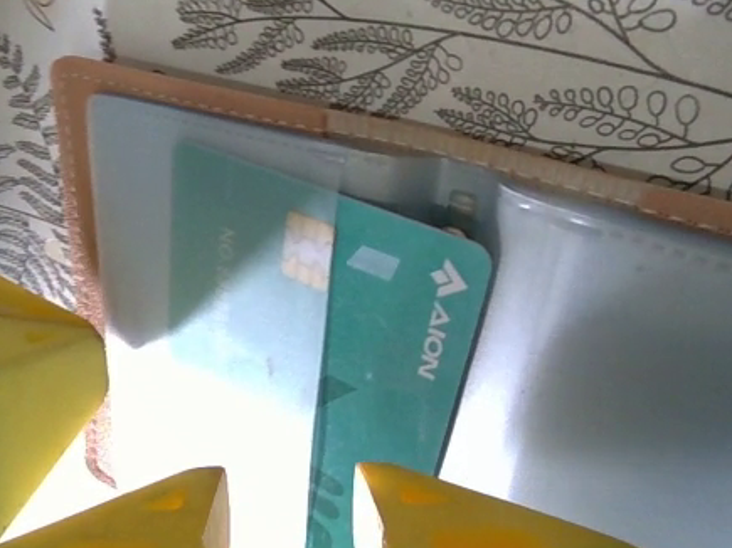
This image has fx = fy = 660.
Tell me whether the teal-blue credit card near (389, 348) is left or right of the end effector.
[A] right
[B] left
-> A
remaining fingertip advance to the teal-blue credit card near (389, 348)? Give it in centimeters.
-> 1.1 cm
